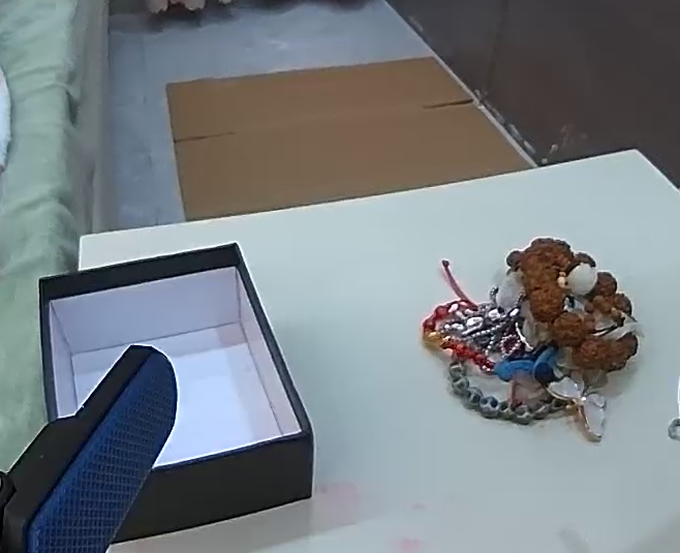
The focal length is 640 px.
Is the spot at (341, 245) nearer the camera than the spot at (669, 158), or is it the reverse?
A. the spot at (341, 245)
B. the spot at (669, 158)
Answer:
A.
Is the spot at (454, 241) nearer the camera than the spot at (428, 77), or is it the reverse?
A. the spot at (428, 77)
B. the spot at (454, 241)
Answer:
B.
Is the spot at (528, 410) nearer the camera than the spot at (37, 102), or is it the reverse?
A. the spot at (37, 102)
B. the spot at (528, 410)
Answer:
B.
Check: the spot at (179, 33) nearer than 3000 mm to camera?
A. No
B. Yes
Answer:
B.
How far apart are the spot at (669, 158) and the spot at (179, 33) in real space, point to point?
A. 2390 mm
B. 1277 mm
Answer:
B.
